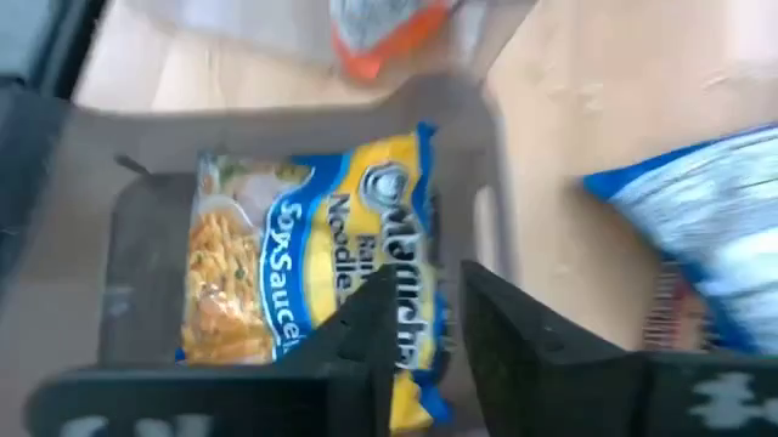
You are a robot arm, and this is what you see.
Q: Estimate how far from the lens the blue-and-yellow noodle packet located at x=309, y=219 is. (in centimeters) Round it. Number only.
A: 16
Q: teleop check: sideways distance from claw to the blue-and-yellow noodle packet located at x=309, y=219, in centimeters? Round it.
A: left by 4
